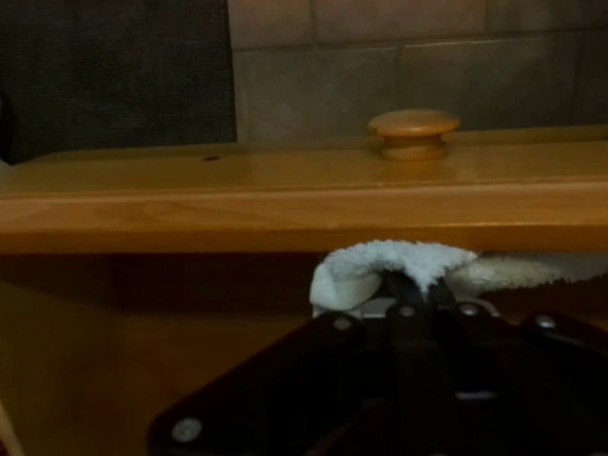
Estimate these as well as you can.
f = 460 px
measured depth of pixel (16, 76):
98.1 cm.
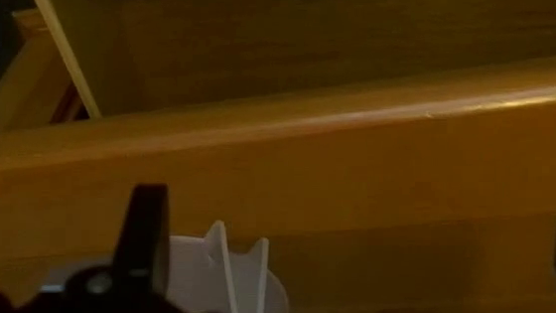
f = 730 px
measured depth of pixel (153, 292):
11.7 cm.
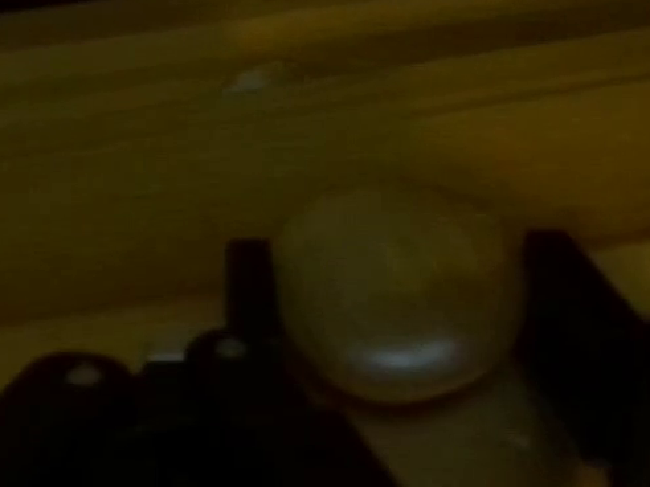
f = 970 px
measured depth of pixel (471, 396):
17.5 cm.
